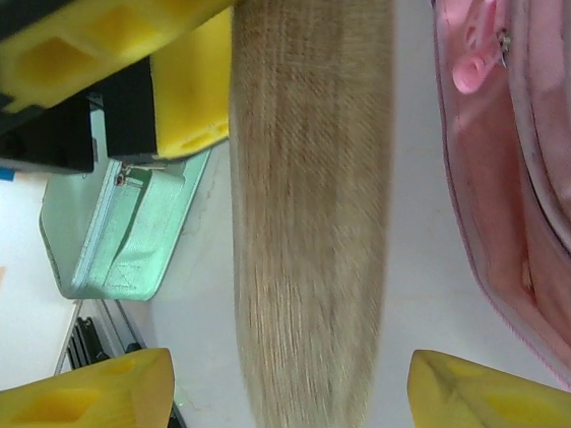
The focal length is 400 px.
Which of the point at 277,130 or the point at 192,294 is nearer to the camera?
the point at 277,130

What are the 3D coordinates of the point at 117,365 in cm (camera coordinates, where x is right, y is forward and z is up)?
(-3.4, 8.0, -3.1)

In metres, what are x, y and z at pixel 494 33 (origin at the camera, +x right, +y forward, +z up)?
(0.088, 0.169, 0.077)

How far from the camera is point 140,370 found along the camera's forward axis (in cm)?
7.7

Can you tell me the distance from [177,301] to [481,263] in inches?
12.76

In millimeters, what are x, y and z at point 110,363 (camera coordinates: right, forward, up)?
(-36, 81, -31)

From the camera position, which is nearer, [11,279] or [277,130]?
[277,130]

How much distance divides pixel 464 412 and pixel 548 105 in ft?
0.40

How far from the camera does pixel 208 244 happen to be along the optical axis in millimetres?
382

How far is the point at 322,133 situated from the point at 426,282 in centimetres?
17.1

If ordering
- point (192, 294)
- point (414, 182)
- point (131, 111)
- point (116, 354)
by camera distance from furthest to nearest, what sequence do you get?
point (116, 354) > point (192, 294) > point (414, 182) > point (131, 111)

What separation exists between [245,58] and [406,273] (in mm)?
183

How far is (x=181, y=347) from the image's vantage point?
39.2 cm

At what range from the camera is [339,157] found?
0.235 feet

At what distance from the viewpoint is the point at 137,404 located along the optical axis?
7.4 cm

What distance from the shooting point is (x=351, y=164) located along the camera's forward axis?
0.07 m

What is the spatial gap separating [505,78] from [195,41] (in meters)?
0.13

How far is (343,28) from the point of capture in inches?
2.69

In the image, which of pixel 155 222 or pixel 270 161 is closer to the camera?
pixel 270 161

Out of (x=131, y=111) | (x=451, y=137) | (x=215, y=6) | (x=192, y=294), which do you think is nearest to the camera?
(x=215, y=6)

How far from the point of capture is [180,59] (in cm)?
11.9

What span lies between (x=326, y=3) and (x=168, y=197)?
34.4 cm

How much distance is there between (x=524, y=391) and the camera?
0.07 metres
